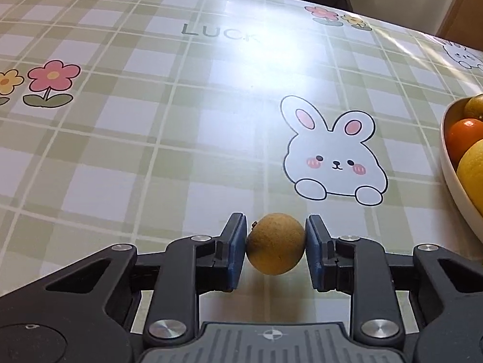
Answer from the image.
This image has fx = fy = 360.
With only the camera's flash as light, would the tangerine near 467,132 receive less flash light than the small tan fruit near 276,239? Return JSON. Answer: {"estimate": "yes"}
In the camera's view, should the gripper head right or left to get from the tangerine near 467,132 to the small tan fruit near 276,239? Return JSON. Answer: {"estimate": "left"}
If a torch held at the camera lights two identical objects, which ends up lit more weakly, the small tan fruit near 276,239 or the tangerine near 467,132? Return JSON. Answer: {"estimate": "the tangerine"}
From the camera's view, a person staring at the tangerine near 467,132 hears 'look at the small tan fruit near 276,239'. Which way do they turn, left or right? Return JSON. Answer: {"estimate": "left"}
